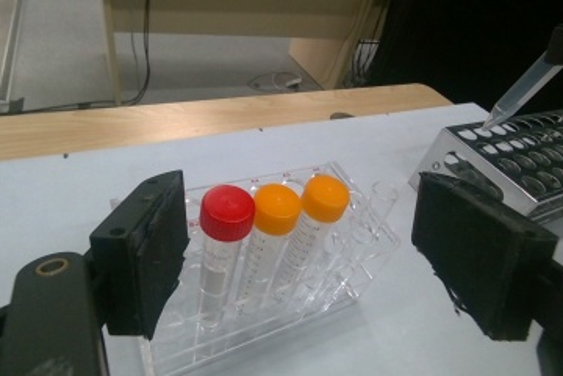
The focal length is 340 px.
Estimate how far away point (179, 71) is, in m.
1.91
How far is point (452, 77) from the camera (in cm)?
121.6
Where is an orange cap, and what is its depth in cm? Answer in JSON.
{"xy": [279, 207], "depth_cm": 14.0}
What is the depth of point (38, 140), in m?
0.34
